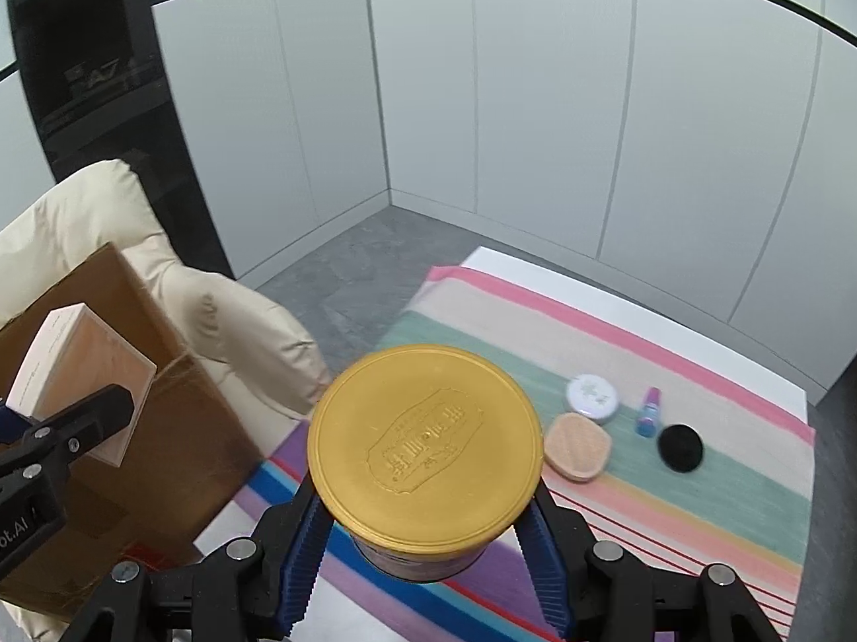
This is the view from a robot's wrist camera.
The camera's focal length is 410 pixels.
width of the yellow lid (centimeters)? Number only.
=> 5.4
Which is the closer of the two, the yellow lid or the striped cloth?
=> yellow lid
